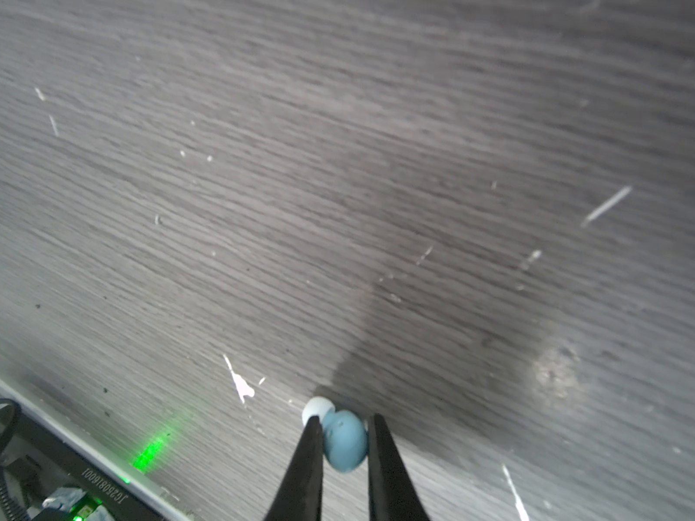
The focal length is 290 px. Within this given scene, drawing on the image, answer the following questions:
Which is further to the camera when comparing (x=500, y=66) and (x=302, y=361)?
(x=302, y=361)

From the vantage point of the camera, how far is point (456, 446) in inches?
3.60

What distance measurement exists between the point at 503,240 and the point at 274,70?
0.238ft

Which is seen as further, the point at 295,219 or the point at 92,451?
the point at 92,451

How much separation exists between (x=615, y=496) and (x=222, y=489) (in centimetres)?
15.5

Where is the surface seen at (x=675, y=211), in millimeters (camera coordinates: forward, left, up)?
(59, -67, 9)

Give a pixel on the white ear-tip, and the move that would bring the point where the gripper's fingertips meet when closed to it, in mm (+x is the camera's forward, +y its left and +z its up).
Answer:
(318, 406), offset (6, 12, 4)

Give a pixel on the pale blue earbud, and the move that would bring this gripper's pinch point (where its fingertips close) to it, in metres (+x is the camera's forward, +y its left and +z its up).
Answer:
[346, 445], offset (-0.008, 0.002, 0.000)

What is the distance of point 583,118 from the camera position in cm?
6.0

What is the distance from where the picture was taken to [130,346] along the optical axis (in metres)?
0.13

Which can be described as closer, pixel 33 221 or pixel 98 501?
pixel 33 221

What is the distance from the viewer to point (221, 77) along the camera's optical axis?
84 millimetres

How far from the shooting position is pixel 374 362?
93 millimetres

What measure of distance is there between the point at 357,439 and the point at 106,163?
12.6 centimetres

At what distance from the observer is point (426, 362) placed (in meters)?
0.09

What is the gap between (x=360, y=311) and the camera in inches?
3.54

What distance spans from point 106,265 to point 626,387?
0.592 ft

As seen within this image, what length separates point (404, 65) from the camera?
0.224 feet

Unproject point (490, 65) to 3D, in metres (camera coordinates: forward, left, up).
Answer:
(0.063, -0.031, 0.039)
